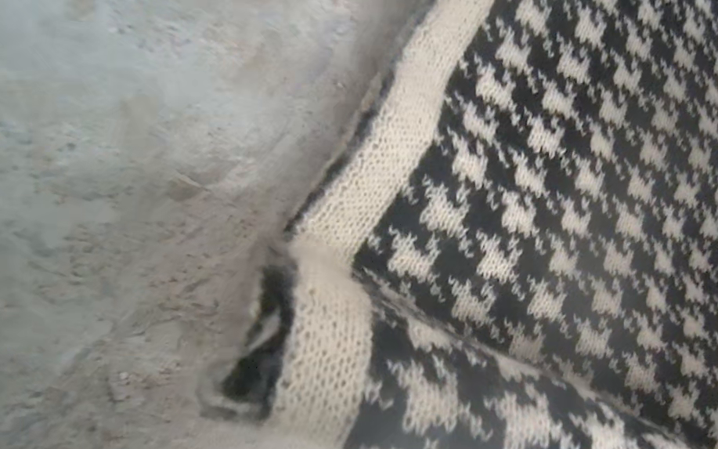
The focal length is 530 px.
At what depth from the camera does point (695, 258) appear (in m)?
0.238

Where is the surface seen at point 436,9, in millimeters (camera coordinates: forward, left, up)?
(201, -29, 69)

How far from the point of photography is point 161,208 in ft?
0.529

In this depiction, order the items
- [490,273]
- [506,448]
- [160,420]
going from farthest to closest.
[490,273], [160,420], [506,448]

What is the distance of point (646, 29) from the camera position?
0.249 m

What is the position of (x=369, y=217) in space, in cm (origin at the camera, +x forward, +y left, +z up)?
(17.2, -0.4, 0.1)

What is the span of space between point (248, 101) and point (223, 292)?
0.180 ft

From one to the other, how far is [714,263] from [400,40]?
0.623ft

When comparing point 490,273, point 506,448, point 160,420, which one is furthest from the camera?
point 490,273

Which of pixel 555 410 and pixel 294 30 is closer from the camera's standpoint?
pixel 555 410

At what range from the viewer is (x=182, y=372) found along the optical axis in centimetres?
15.3

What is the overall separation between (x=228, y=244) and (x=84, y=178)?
0.037 meters

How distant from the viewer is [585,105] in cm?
22.3

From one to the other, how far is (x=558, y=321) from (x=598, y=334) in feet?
0.078

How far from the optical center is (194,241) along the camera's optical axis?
0.162 meters

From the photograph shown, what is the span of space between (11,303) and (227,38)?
0.293 feet

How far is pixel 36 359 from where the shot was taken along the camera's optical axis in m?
0.143

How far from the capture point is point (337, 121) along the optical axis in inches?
7.33

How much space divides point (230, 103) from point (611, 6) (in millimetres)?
176

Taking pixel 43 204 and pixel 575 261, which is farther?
pixel 575 261

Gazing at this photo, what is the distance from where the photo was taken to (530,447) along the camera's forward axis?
129mm

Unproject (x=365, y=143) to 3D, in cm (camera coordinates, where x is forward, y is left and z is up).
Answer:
(17.7, -0.3, 2.3)
